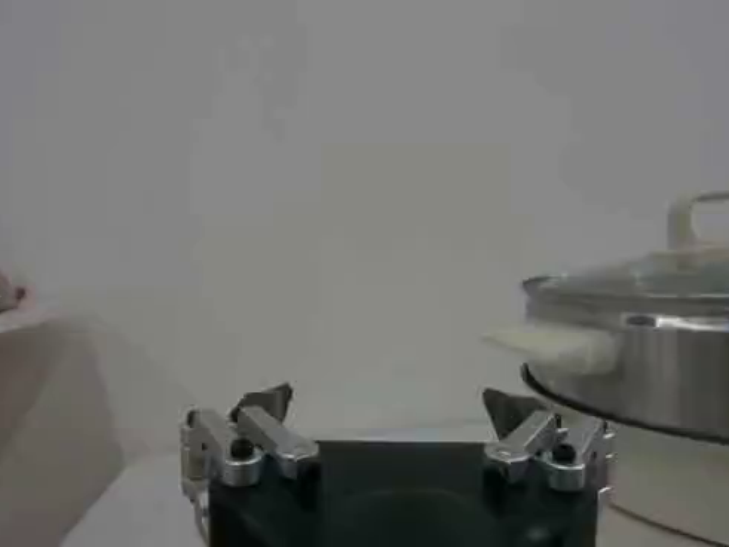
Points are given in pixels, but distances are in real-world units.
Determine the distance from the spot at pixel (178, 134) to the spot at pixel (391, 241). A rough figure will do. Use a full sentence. Measured in 3D, the distance from the spot at pixel (178, 134) to the spot at pixel (391, 241) is 31 cm.
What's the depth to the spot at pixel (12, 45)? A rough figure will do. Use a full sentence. Measured from the camera, the spot at pixel (12, 45) is 61 cm away.
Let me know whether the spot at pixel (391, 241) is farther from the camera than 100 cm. no
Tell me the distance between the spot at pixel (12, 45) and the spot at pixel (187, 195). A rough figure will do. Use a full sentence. The segment joining the spot at pixel (12, 45) and the spot at pixel (187, 195) has a length of 28 cm.
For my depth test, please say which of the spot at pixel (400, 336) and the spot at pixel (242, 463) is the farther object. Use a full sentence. Of the spot at pixel (400, 336) and the spot at pixel (242, 463), the one farther from the camera is the spot at pixel (400, 336).
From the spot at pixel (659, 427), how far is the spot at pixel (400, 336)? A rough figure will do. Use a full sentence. The 3D distance between the spot at pixel (659, 427) and the spot at pixel (400, 336) comes to 42 cm.
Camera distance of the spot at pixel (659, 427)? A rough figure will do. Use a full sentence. The camera is separated from the spot at pixel (659, 427) by 27 cm.
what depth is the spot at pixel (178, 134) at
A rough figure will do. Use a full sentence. Seen from the camera, the spot at pixel (178, 134) lies at a depth of 64 cm.
